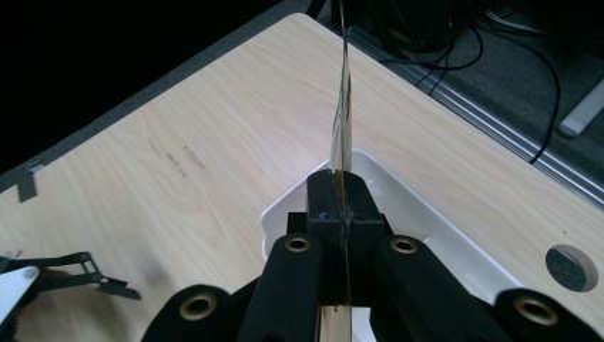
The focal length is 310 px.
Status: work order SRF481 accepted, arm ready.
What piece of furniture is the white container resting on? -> A wooden table
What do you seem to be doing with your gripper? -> Holding a thin, upright item over a white container.
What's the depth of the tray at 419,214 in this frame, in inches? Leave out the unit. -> 11.6
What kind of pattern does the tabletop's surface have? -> Light wood grain
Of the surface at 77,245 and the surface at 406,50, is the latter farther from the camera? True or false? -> True.
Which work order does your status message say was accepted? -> SRF481
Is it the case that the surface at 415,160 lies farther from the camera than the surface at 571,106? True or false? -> False.
